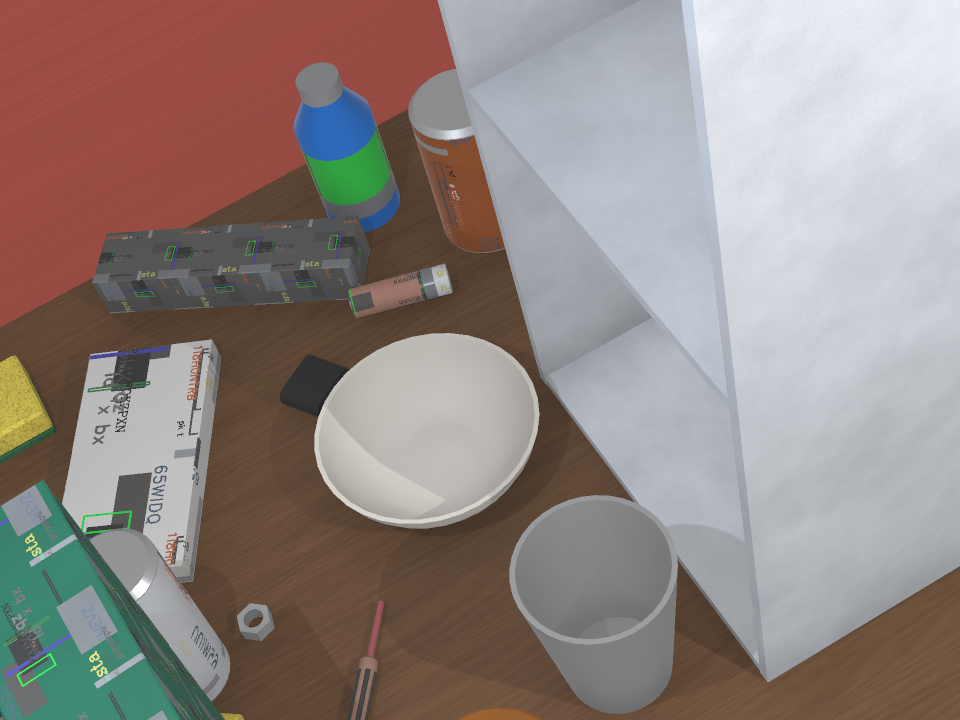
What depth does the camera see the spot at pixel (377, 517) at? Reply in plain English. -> I'd estimate 37 inches.
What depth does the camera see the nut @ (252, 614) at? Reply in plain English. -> I'd estimate 38 inches.
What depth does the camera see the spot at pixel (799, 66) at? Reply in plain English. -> I'd estimate 22 inches.
